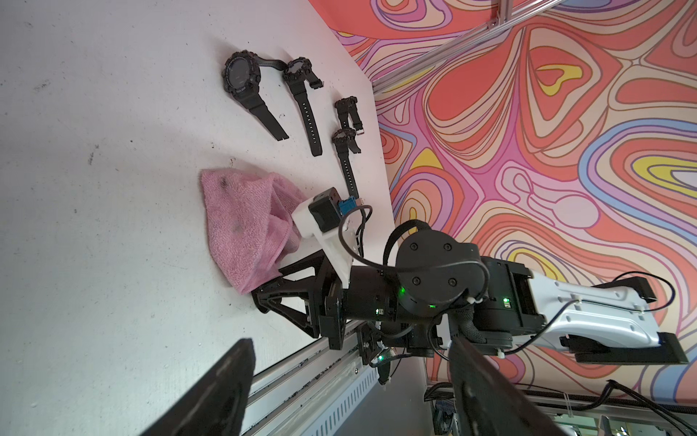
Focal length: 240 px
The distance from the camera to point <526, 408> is 6.0 centimeters.
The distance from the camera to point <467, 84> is 80.6 centimeters.
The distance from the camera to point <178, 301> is 23.0 centimeters.
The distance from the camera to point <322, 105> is 54.7 centimeters.
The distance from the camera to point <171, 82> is 26.5 centimeters.
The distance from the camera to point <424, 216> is 83.3 centimeters.
